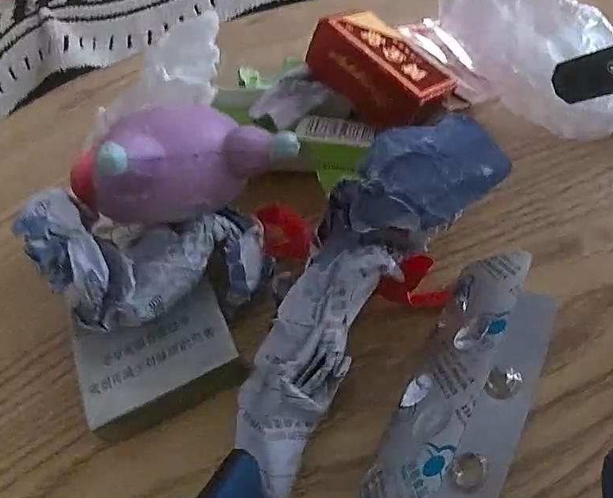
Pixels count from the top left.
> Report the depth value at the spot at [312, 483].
~125 mm.
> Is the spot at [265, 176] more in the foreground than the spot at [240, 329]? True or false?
False.
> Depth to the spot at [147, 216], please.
~142 mm.
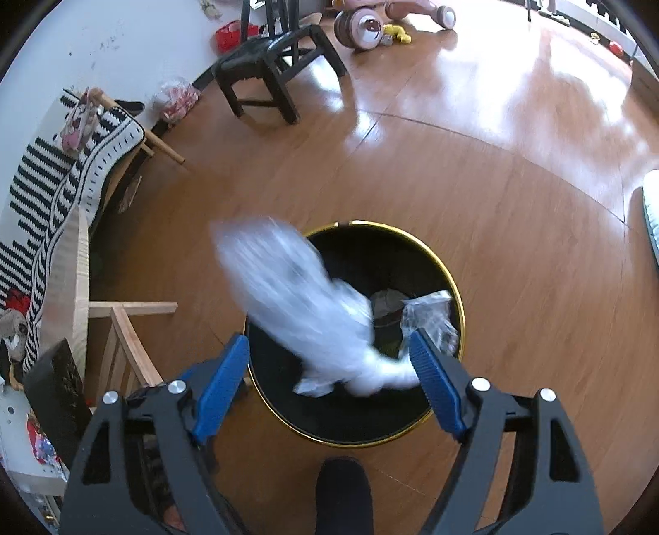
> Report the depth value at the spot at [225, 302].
~642 mm.
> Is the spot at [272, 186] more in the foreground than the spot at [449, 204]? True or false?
False.
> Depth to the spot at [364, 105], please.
~699 mm.
